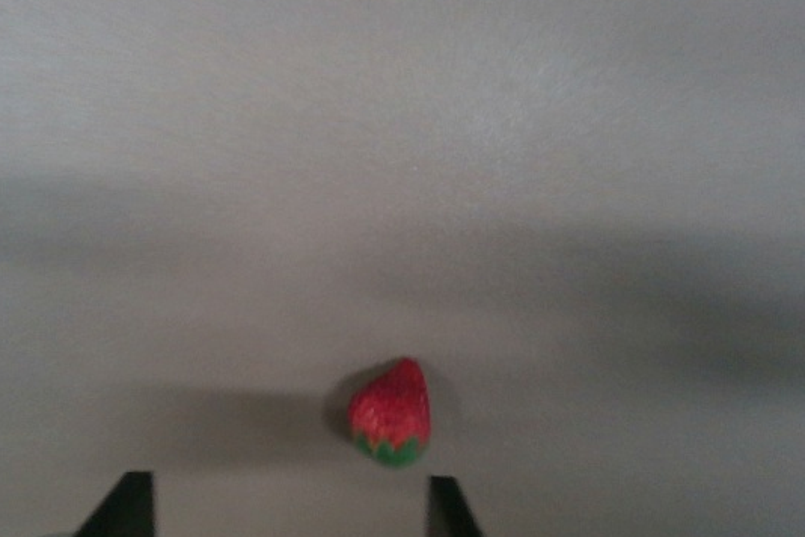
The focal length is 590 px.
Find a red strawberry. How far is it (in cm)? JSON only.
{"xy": [391, 408], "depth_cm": 20.7}
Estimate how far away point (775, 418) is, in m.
0.233
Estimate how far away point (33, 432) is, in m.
0.224
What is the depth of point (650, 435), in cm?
23.3
